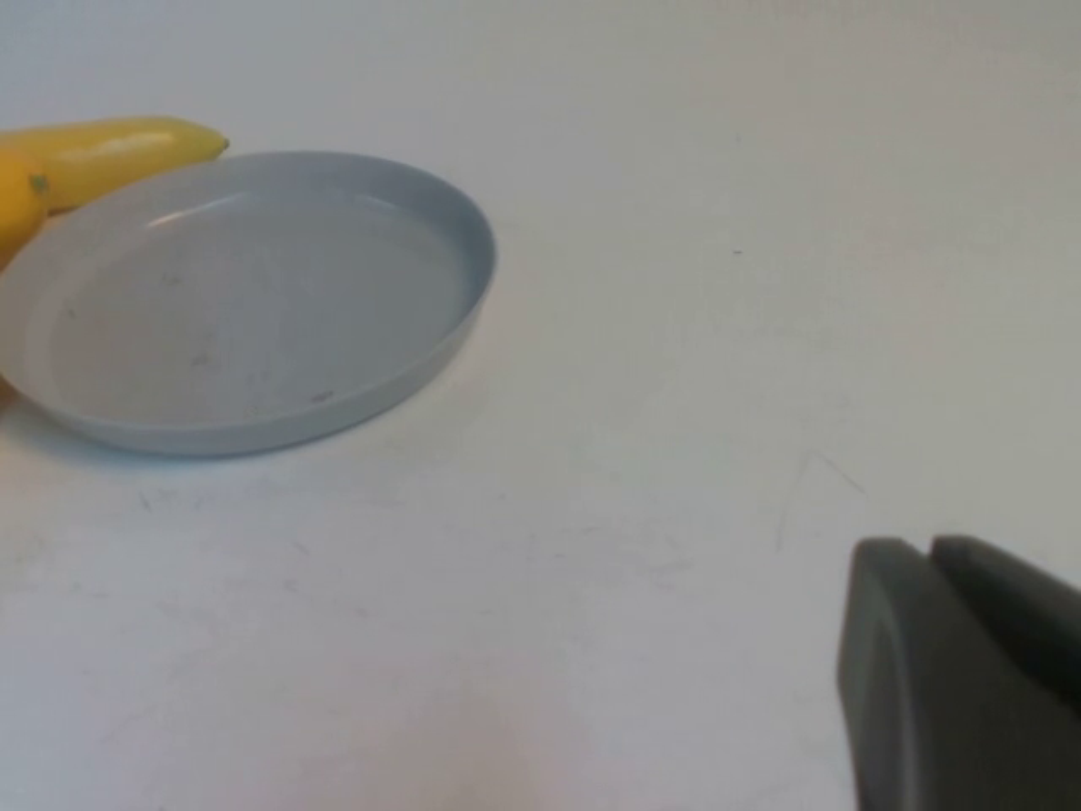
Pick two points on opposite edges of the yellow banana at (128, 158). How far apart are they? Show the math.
Physical span ≈ 7.6 cm
Endpoints: (44, 169), (225, 147)
Apparent span = √((225 - 44)² + (169 - 147)²) = 182 px
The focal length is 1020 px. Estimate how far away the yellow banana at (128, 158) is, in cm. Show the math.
Depth = focal length · physical span / apparent span = 1020 · 7.6 / 182 = 42.6 cm
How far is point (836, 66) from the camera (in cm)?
55.0
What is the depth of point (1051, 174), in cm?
45.7
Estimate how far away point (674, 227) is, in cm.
43.0
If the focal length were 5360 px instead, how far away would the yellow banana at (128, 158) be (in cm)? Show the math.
Depth = focal length · physical span / apparent span = 5360 · 7.6 / 182 = 223.8 cm
